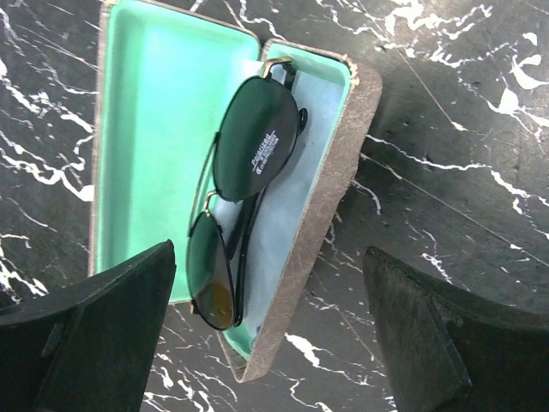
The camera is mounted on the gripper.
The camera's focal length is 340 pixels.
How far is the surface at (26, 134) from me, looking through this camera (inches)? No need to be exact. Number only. 10
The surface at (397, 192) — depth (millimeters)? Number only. 167
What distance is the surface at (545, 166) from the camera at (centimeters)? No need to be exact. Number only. 14
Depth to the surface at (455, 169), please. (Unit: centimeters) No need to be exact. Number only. 15
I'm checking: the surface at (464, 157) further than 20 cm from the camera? No
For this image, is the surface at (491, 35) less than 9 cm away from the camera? No
